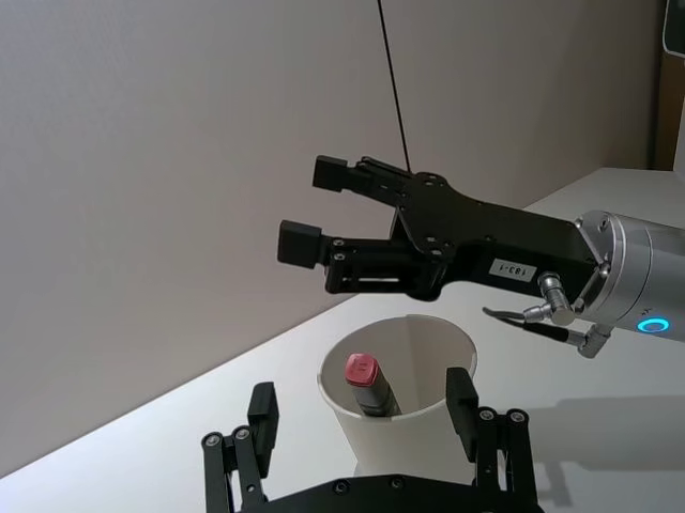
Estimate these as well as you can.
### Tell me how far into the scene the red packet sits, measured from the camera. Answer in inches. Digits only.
Not found

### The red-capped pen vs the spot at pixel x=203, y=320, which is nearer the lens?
red-capped pen

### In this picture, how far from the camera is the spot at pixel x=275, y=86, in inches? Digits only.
16.4

